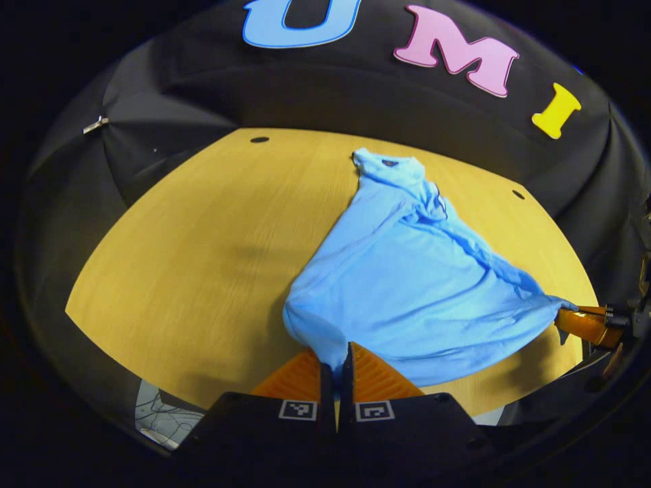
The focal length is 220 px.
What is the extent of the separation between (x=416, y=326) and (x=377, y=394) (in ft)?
0.401

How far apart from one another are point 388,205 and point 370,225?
0.058 meters

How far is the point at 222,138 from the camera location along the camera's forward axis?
533 mm

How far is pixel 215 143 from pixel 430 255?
62.2cm

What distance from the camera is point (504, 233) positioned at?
0.329 meters

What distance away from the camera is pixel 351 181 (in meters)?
0.383

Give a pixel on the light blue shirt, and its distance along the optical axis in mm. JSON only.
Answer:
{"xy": [408, 278], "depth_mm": 221}

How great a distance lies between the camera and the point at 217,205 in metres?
0.306

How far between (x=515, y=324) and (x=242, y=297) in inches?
12.29

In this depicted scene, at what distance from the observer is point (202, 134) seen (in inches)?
21.01

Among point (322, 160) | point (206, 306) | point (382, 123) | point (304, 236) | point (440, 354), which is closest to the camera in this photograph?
point (440, 354)

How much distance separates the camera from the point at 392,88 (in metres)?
0.405

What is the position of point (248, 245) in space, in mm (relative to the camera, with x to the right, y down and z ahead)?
(-94, 2, 253)

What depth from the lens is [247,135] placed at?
544 millimetres

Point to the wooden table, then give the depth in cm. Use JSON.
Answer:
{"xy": [191, 271], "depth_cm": 21.6}

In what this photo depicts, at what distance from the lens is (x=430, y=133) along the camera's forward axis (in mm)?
514

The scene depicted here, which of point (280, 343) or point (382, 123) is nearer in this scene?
point (280, 343)

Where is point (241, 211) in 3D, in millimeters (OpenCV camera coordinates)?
(-123, -54, 299)

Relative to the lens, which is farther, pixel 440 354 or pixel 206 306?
pixel 206 306
